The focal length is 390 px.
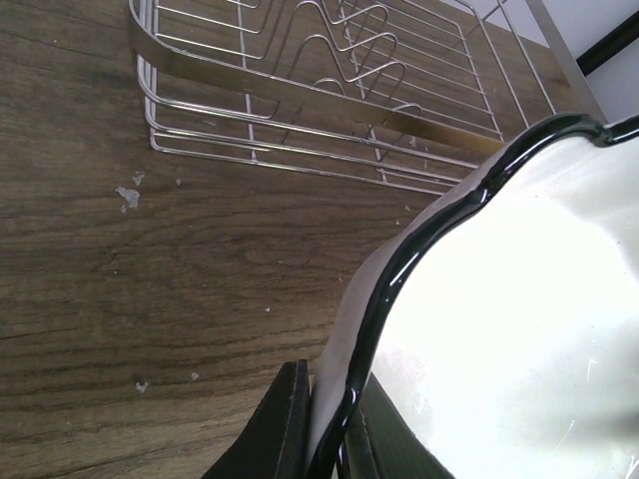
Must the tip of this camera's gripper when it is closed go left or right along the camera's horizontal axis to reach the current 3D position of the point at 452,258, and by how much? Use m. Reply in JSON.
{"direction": "right", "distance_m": 0.034}

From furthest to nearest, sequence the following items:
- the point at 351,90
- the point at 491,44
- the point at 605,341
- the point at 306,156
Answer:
the point at 491,44 → the point at 351,90 → the point at 306,156 → the point at 605,341

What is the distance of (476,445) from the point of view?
114 millimetres

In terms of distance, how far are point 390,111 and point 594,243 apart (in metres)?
0.126

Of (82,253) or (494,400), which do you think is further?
(82,253)

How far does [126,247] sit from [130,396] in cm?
8.3

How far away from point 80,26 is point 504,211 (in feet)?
1.027

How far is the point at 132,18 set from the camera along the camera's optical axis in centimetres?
15.6

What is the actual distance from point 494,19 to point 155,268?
671 millimetres

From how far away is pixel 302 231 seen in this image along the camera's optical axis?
0.291 metres

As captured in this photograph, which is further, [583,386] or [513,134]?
[513,134]

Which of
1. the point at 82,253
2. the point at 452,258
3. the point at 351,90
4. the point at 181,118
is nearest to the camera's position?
the point at 452,258

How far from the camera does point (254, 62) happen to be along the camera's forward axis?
341 millimetres

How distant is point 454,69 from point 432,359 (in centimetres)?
50.0

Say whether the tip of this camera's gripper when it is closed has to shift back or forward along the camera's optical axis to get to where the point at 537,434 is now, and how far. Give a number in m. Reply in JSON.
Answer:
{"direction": "forward", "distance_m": 0.023}

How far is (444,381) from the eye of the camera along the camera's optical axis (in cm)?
10.9

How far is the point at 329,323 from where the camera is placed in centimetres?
26.9

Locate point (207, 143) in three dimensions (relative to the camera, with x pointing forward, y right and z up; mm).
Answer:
(283, -84, 72)

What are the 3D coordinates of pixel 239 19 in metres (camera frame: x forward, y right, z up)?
(0.349, -0.076, 0.201)

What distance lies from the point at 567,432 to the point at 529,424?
14mm

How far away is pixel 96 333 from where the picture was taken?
0.664 ft

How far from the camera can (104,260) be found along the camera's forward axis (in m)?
0.219

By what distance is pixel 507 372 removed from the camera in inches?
4.57

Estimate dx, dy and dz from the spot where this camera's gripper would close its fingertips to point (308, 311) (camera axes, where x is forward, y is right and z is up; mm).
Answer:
(170, -11, -12)

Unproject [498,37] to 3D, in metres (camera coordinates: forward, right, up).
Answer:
(0.627, 0.284, 0.333)

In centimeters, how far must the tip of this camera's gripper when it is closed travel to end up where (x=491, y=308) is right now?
5.4
